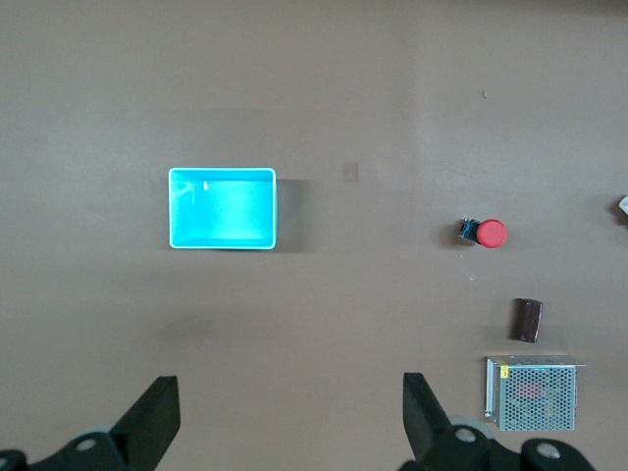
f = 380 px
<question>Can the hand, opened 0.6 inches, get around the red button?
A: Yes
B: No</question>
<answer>B</answer>
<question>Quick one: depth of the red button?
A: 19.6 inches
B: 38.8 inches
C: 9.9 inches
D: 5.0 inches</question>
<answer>A</answer>
